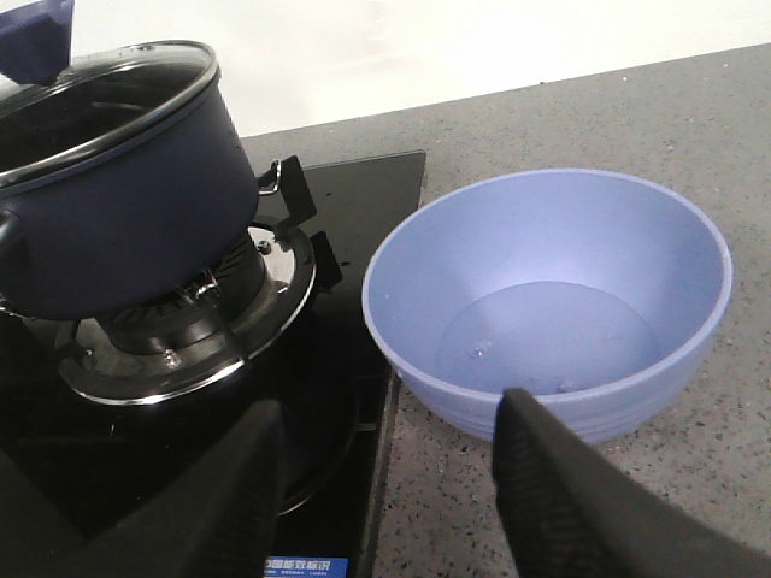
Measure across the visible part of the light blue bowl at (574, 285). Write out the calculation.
Actual size ≈ 13.9 cm
Edges: (362, 298), (722, 310)
Apparent size = √((722 − 362)² + (310 − 298)²) = 360 px
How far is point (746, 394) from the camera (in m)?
0.262
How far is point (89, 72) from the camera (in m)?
0.331
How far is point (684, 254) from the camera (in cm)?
25.5
